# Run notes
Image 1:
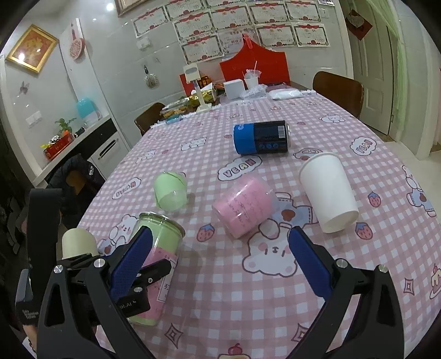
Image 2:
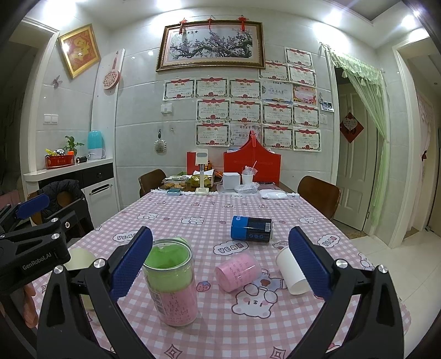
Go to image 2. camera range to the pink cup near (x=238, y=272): 26.3 centimeters
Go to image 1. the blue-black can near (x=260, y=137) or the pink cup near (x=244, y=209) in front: The pink cup
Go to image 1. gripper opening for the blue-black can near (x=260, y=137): 6.4 centimeters
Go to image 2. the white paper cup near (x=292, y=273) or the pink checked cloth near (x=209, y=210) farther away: The pink checked cloth
